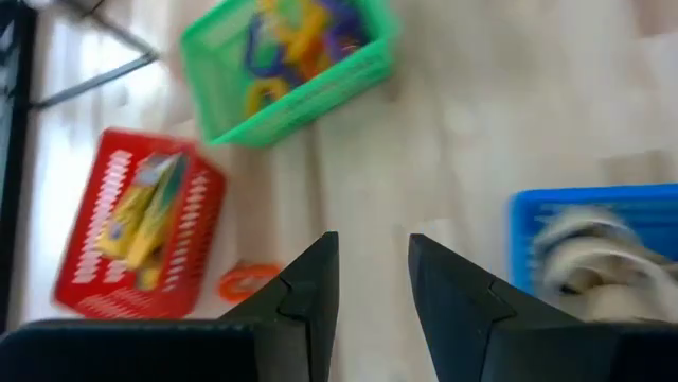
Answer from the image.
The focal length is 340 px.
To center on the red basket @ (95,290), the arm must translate left.
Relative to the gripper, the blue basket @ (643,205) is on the right.
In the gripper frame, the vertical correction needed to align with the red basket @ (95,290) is 12.9 centimetres down.
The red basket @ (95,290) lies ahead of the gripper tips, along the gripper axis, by 15.9 centimetres.
